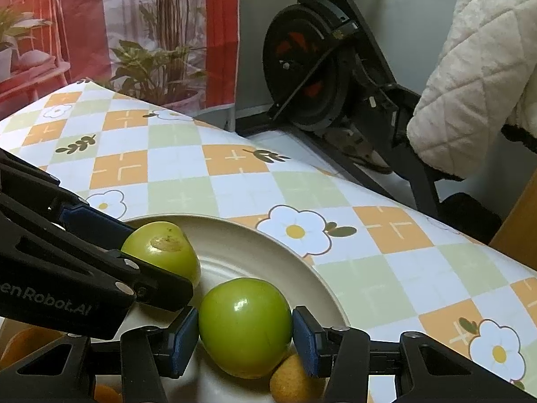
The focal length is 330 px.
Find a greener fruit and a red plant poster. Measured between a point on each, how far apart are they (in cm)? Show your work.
Greener fruit: pixel (244, 315), depth ~ 13.0 cm
Red plant poster: pixel (133, 9), depth ~ 68.5 cm
Offset in the image plane ~ 69.8 cm
Depth offset = 68.5 - 13.0 = 55.5 cm
Straight-line distance = sqrt(offset in the image plane**2 + depth offset**2) = sqrt(69.8**2 + 55.5**2) = 89.2 cm
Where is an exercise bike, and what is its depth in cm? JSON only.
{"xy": [326, 69], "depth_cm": 94.5}
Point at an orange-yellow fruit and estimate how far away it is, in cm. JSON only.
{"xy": [29, 340], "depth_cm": 13.0}
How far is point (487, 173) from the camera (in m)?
0.866
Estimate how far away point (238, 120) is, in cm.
126.8
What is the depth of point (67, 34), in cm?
64.3
